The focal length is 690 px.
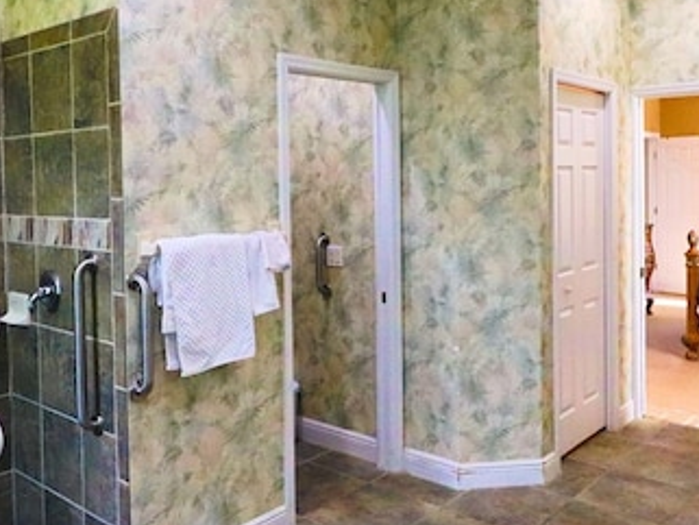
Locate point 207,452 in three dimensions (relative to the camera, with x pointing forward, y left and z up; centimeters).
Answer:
(302, 57, -77)

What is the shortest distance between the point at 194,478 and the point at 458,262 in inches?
64.7

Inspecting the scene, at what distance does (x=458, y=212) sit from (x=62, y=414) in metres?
2.07

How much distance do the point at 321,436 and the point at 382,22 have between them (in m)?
2.51

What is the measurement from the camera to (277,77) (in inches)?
123

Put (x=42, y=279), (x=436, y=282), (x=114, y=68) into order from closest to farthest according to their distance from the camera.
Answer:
(x=114, y=68) → (x=42, y=279) → (x=436, y=282)

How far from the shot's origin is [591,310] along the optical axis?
4.22 metres

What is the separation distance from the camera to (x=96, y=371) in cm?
285

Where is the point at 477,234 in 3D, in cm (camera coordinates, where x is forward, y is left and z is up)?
(363, -69, 16)

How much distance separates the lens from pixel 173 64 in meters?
2.74

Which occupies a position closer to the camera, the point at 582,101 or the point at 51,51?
the point at 51,51

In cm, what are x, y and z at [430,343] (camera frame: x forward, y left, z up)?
(382, -45, -43)

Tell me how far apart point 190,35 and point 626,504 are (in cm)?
300

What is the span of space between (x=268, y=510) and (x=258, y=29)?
216 centimetres

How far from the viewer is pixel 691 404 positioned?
4868 mm

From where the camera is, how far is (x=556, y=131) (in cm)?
369

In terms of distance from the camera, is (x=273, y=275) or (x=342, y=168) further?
(x=342, y=168)

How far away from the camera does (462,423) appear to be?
3739 millimetres

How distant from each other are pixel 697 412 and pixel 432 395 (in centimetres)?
213

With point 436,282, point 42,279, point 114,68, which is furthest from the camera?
point 436,282

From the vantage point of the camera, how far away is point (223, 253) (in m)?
2.87

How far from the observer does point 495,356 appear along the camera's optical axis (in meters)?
3.67

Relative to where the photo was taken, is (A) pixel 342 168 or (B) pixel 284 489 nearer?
(B) pixel 284 489
